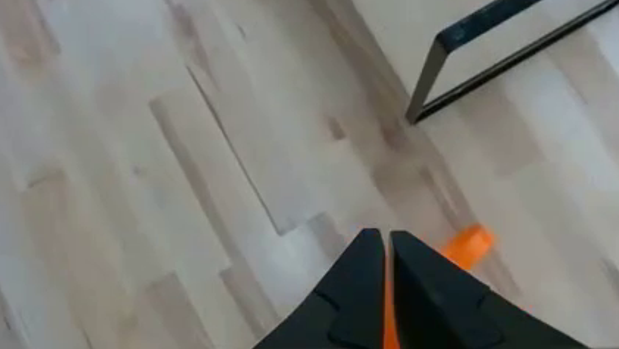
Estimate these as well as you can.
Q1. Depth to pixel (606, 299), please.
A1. approx. 35.4 cm

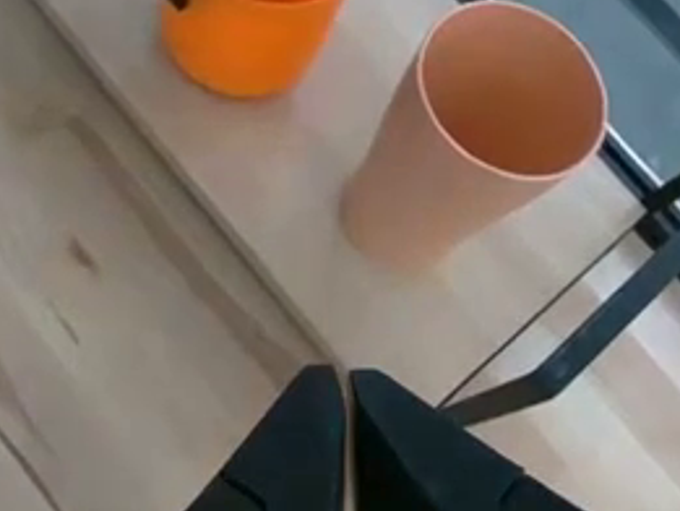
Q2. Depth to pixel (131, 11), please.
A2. approx. 43.5 cm

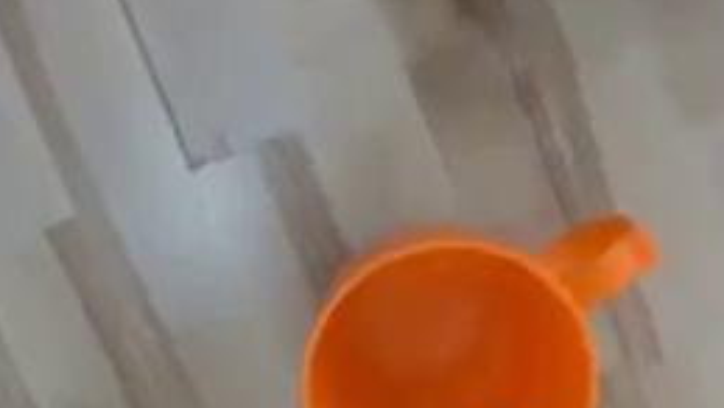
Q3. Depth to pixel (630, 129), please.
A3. approx. 34.3 cm

